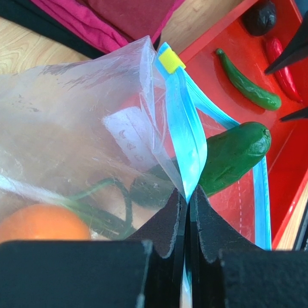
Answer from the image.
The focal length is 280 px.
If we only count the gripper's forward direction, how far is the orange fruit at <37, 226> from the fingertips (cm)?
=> 2.0 centimetres or so.
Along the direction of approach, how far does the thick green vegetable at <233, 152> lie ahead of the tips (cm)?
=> Roughly 4.3 centimetres.
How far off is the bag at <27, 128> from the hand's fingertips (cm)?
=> 20.9 centimetres.
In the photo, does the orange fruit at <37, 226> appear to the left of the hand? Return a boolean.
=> True
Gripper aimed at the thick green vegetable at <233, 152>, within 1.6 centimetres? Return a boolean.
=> False
